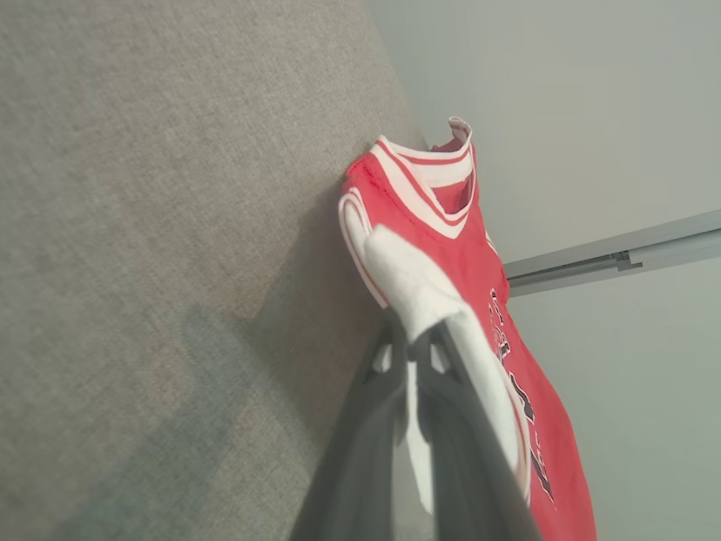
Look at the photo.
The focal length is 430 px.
Compute the depth of pixel column 64, row 137 in camera coordinates. (in inches) Roughly is fine. Reply in plain English.
Looks like 4in.

Compute the depth of pixel column 278, row 234 in camera coordinates. (in inches) Roughly is fine. Reply in plain English.
Looks like 6in.

Compute the depth of pixel column 294, row 22 in camera coordinates. (in inches) Roughly is fine. Reply in plain English.
Looks like 8in.

Compute the depth of pixel column 114, row 24 in camera coordinates. (in inches) Roughly is fine. Reply in plain English.
Looks like 5in.

Compute the depth of pixel column 535, row 56 in camera coordinates. (in inches) Roughly is fine. Reply in plain English.
Looks like 20in.

Compute the depth of pixel column 58, row 87 in camera coordinates. (in inches) Roughly is fine. Reply in plain English.
Looks like 4in.

Work out how far pixel column 564, row 321 is from the camera's viewpoint. (in inches) Roughly is fine. Reply in plain English.
Estimated at 26in.

